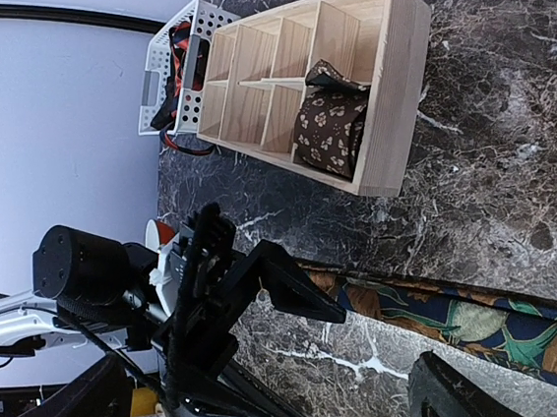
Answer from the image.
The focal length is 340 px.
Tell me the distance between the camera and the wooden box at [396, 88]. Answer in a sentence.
Its depth is about 21.9 cm.

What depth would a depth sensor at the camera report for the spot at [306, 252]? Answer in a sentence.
The spot at [306, 252] sits about 35.2 cm away.

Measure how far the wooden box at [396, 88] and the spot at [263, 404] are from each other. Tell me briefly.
Around 42.8 cm, point to point.

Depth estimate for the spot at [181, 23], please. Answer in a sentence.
It's roughly 49.0 cm from the lens.

